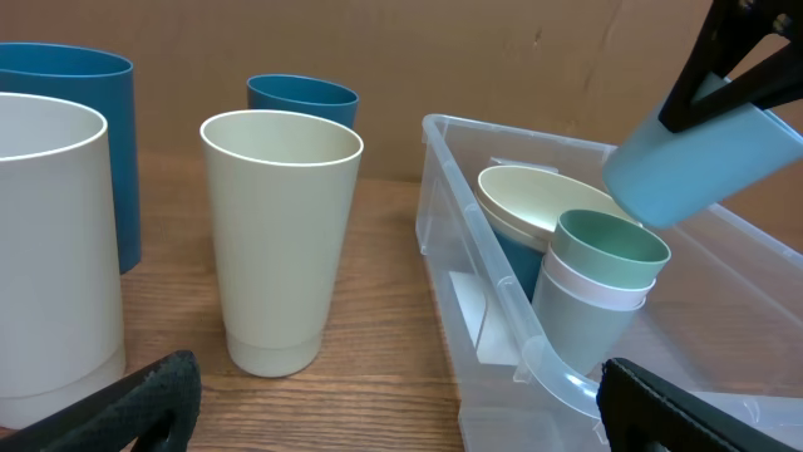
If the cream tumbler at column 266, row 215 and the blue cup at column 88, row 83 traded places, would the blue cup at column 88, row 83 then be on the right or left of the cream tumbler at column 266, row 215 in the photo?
Right.
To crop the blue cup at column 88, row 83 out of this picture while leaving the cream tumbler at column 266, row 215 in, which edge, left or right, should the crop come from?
Left.
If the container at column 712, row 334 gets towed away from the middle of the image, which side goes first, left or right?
Right.
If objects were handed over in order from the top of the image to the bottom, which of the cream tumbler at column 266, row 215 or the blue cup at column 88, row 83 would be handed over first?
The blue cup.
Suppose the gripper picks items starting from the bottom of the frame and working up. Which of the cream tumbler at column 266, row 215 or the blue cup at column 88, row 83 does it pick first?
The cream tumbler.
